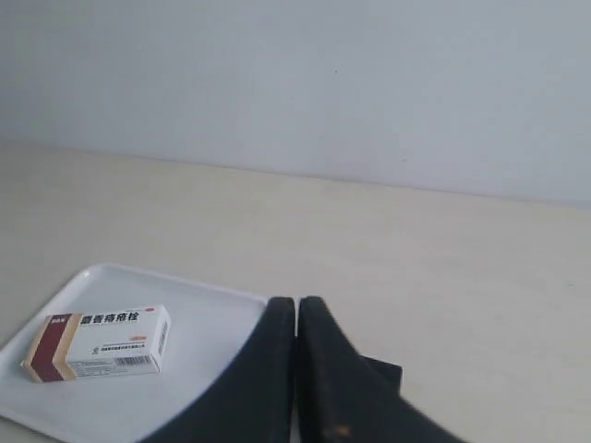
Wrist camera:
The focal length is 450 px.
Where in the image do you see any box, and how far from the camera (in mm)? column 102, row 342, 440 millimetres
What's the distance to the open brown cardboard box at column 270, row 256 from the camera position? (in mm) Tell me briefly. This image doesn't seem to have an open brown cardboard box in it.
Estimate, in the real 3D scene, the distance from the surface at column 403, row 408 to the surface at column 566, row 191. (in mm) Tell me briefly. Approximately 597 millimetres.
